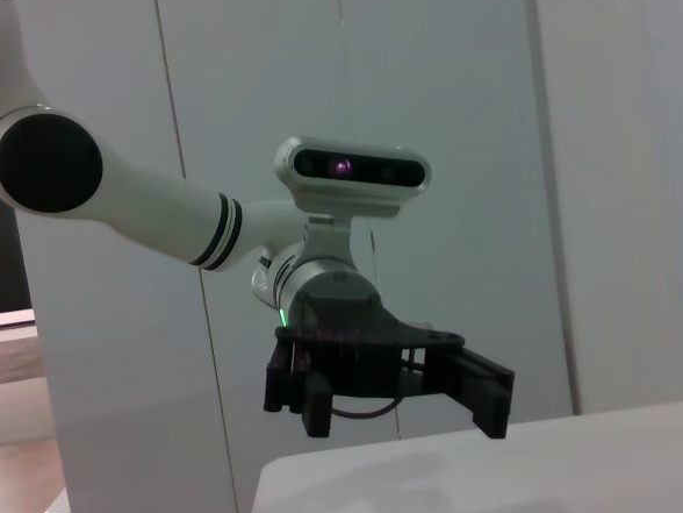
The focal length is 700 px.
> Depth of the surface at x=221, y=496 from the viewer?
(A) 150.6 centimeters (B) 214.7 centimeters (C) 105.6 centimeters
(A) 150.6 centimeters
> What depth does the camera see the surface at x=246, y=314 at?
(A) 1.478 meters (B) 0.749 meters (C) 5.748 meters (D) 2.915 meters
(A) 1.478 meters
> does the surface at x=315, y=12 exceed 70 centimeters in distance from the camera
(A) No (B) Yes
(B) Yes
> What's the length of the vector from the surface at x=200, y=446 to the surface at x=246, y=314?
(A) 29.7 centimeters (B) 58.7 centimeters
(A) 29.7 centimeters
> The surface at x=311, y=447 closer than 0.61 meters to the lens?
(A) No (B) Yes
(A) No
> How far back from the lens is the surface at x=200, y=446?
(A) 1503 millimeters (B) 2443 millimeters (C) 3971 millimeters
(A) 1503 millimeters
